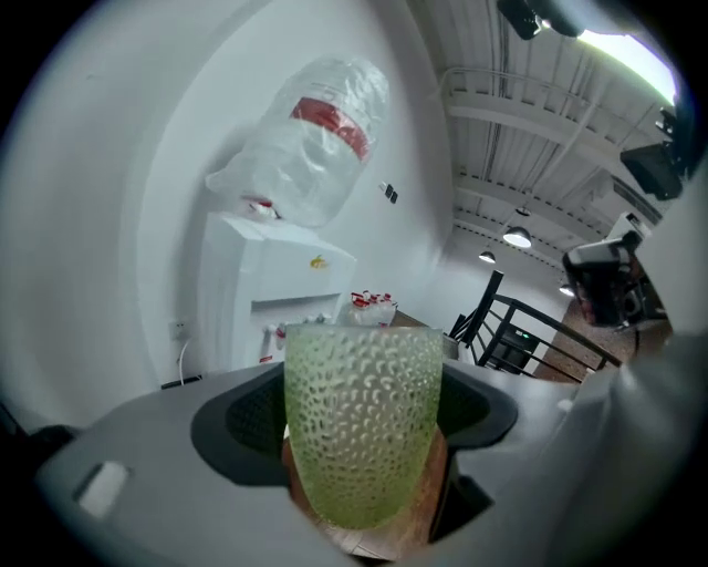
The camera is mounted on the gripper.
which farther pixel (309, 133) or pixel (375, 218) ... Pixel (375, 218).
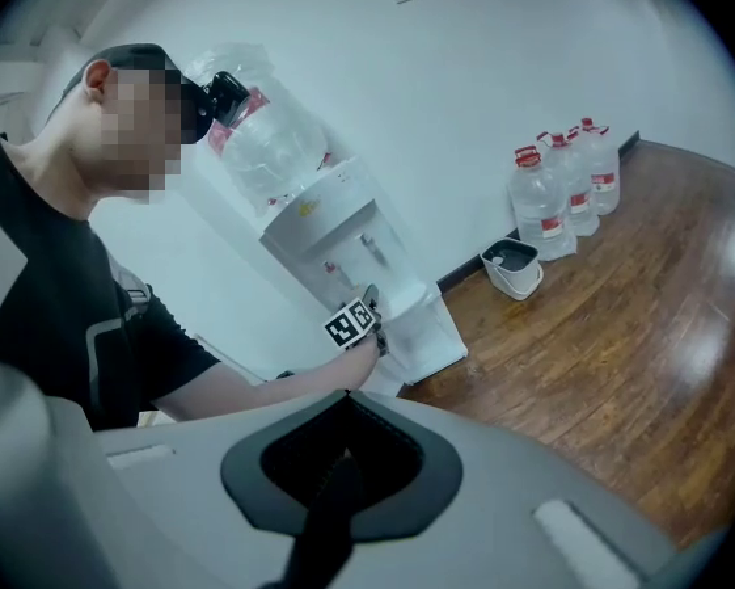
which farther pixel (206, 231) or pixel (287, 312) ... Pixel (287, 312).
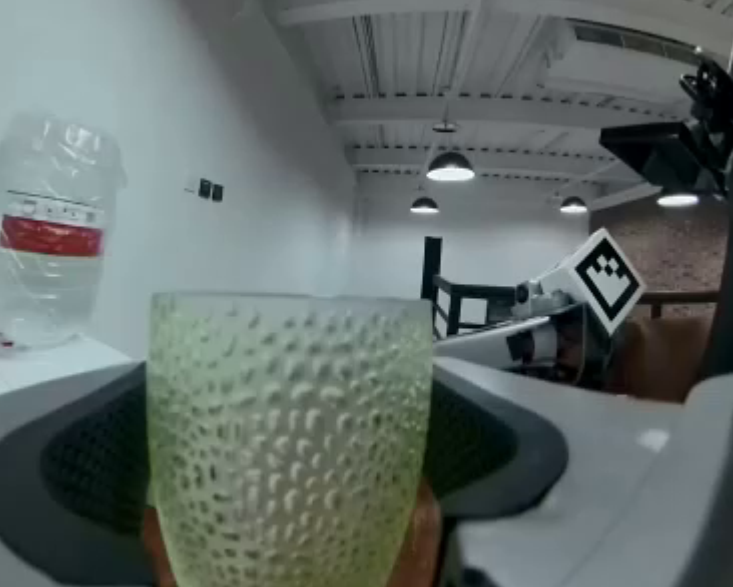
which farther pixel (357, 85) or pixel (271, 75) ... Pixel (357, 85).
